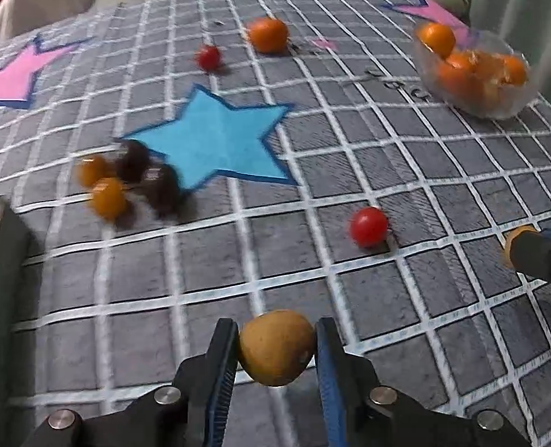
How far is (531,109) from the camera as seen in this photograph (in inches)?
11.14

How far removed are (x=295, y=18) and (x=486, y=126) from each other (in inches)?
9.76

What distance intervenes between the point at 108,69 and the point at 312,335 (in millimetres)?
328

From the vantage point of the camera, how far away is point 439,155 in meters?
0.231

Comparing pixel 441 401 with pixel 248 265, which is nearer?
pixel 441 401

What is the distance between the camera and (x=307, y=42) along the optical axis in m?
0.327

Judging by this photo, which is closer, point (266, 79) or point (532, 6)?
point (266, 79)

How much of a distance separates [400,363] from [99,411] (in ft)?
0.468

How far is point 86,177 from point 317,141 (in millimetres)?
154

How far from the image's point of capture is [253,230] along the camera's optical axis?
191 mm

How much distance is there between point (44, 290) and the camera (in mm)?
166

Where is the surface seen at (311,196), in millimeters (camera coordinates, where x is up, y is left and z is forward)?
(16, -21, 205)

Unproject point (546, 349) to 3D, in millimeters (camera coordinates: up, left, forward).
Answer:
(-69, -153, 147)

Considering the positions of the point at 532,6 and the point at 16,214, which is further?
the point at 532,6

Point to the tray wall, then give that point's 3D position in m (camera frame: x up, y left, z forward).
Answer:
(0, 304), at (-0.042, 0.148, 0.145)

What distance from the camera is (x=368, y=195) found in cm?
20.8

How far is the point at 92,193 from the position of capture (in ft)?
0.606

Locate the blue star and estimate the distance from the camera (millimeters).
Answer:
(214,141), 235 millimeters

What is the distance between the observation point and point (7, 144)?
0.803 ft
